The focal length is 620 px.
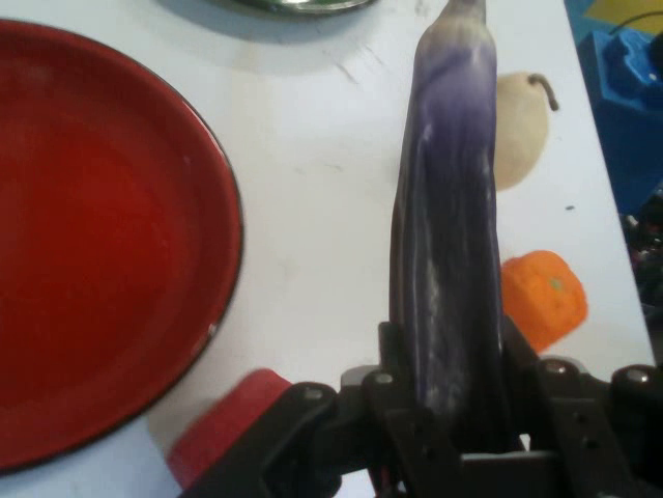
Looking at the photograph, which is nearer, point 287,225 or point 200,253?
point 200,253

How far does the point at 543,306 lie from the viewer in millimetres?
368

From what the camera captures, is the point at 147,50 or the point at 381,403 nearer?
the point at 381,403

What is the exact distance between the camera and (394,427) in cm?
11.2

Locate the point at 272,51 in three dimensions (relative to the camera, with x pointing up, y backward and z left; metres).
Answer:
(0.141, -0.451, 0.042)

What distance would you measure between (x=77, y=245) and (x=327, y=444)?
0.826 feet

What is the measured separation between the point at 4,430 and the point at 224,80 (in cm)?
25.2

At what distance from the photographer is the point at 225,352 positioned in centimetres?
34.3

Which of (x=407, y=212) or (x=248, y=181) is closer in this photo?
(x=407, y=212)

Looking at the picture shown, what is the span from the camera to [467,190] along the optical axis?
6.82 inches

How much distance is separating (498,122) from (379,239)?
104 mm

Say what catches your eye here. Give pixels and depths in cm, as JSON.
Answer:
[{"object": "red plate", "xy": [94, 239], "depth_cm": 34.2}, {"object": "eggplant", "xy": [447, 239], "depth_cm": 17.1}]

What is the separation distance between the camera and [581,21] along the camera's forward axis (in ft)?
3.890

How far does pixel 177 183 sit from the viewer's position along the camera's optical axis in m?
0.364

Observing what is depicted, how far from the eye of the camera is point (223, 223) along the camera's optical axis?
34.4cm

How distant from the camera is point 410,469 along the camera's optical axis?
101 mm

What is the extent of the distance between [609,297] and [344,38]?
275 mm

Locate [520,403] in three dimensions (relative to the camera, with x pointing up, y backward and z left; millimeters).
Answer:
(-36, -148, -44)
